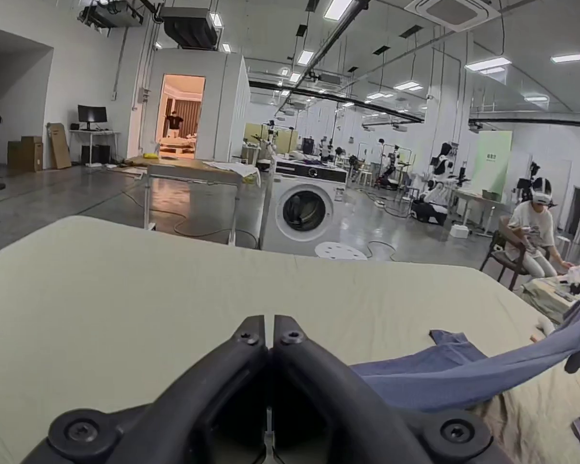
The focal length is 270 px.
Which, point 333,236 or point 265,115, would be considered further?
point 265,115

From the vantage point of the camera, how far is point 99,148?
4.580 metres

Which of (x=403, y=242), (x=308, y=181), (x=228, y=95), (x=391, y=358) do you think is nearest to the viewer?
(x=391, y=358)

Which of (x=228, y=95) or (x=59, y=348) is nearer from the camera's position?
(x=59, y=348)

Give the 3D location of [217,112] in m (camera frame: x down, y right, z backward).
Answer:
(-2.944, -1.763, -6.101)

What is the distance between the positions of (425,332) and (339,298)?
0.890ft

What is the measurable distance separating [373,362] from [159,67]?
24.154ft

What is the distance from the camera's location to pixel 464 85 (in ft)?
18.842

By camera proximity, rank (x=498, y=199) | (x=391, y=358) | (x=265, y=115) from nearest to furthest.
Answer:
(x=391, y=358), (x=498, y=199), (x=265, y=115)

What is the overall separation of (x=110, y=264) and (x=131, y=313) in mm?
246

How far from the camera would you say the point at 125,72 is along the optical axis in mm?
4744

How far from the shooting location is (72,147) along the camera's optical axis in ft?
13.771

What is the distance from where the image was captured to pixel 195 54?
548.4 cm

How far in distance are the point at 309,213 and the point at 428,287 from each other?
4.742ft

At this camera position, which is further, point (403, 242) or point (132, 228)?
point (403, 242)

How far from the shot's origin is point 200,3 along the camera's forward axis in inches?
226.89

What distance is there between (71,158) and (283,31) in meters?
7.276

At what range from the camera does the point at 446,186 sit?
4.648m

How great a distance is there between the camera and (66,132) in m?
3.891

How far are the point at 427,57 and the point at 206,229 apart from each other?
8.063 m

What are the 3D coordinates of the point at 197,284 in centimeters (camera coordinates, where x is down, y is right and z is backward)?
(15.1, -25.5, -72.9)

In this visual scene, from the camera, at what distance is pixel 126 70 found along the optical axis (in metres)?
4.736

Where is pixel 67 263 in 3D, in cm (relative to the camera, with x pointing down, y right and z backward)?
(11.4, -64.0, -61.5)
